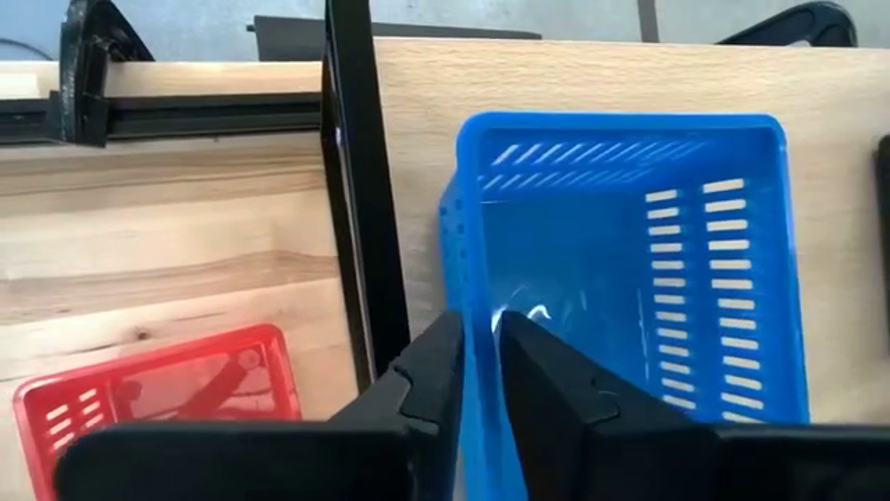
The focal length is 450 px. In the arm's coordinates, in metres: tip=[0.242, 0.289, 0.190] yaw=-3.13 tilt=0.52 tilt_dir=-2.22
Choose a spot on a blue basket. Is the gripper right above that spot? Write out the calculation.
Blue basket: at (616, 213)
Spot straight below the gripper: (489, 332)
Offset right in the image ≈ 0.079 m
Offset up in the image ≈ 0.039 m
Image right, in the arm's axes = (cos(yaw), sin(yaw)) = (cos(-3.13), sin(-3.13)) = (-1.000, -0.012)
Image up, in the arm's axes = (-sin(yaw), cos(yaw)) = (0.012, -1.000)
Move = offset right × image right + offset up × image up = 0.079 × (-1.000, -0.012) + 0.039 × (0.012, -1.000) = (-0.079, -0.040) m
New position = tip + move = (0.242, 0.289) + (-0.079, -0.040) = (0.163, 0.249) m
Length of the move = √((-0.079)² + (-0.040)²) = 0.089 m
Lined up (within 0.02 m)? 0.089 ≥ 0.02, so no
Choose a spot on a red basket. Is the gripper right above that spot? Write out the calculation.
Red basket: at (214, 377)
Spot straight below the gripper: (489, 332)
Offset right in the image ≈ -0.091 m
Offset up in the image ≈ -0.047 m
Image right, in the arm's axes = (cos(yaw), sin(yaw)) = (cos(-3.13), sin(-3.13)) = (-1.000, -0.012)
Image up, in the arm's axes = (-sin(yaw), cos(yaw)) = (0.012, -1.000)
Move = offset right × image right + offset up × image up = -0.091 × (-1.000, -0.012) + (-0.047) × (0.012, -1.000) = (0.090, 0.048) m
New position = tip + move = (0.242, 0.289) + (0.090, 0.048) = (0.332, 0.337) m
Length of the move = √(0.090² + 0.048²) = 0.102 m
Lined up (within 0.02 m)? 0.102 ≥ 0.02, so no
